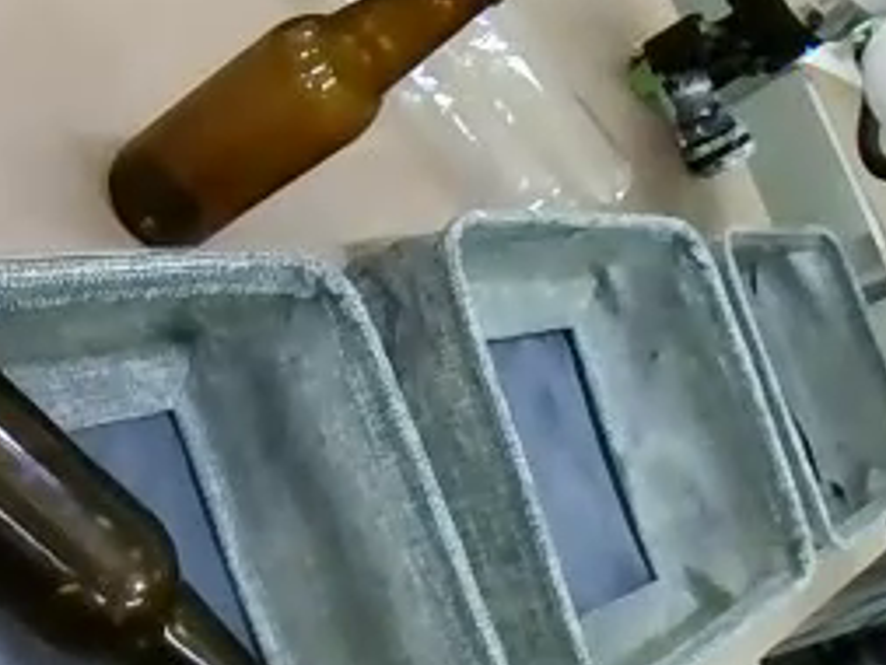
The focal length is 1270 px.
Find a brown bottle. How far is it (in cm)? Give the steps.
Position in the image: (299, 92)
Edge pixels: (278, 30), (352, 141)
Size in the image = √((352 - 278)² + (141 - 30)²) = 133 px
Actual size ≈ 5.0 cm
Distance from the camera = focal length · actual size / size in the image = 1270 · 5.0 / 133 = 47.7 cm
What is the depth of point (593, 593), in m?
0.682
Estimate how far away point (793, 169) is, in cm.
181.9
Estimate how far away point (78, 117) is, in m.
0.517
